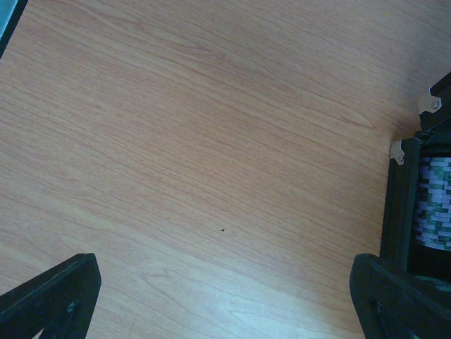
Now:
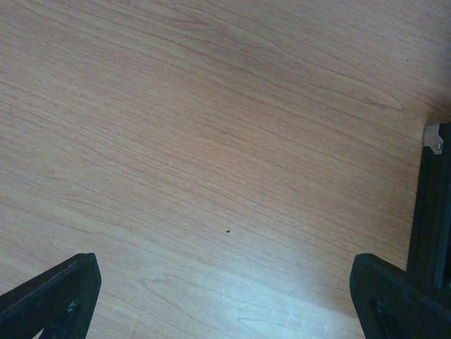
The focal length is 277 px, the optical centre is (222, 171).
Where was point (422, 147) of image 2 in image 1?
[389, 159]
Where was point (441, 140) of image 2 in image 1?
[403, 153]
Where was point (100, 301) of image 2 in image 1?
[103, 295]
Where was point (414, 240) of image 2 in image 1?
[384, 239]
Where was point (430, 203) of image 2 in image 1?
[396, 206]
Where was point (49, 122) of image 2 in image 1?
[66, 129]
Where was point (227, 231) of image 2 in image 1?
[222, 230]
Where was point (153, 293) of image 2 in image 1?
[153, 287]
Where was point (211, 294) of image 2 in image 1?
[206, 288]
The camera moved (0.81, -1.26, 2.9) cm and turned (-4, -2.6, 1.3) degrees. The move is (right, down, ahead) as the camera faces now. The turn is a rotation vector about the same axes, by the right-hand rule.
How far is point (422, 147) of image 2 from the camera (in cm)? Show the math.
Same point in image 1: (389, 159)
Lens distortion: small
Corrected for the turn = (389, 159) rotated by (4, 2.6, -1.3) degrees = (407, 135)
Parallax in x = 407 - 422 = -15 px
Pixels from centre = 407 - 222 = 185 px
Depth = (focal length × move right - pixels from centre × move ahead) / parallax = (277 × 0.81 - 185 × 2.9) / (-15) = (224.37 - 536.5) / (-15) = -312.13 / (-15) = 20.8 cm
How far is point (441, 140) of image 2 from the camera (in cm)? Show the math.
Same point in image 1: (403, 153)
Lens distortion: small
Corrected for the turn = (403, 153) rotated by (4, 2.6, -1.3) degrees = (422, 128)
Parallax in x = 422 - 441 = -19 px
Pixels from centre = 422 - 222 = 200 px
Depth = (focal length × move right - pixels from centre × move ahead) / parallax = (277 × 0.81 - 200 × 2.9) / (-19) = (224.37 - 580) / (-19) = -355.63 / (-19) = 18.7 cm
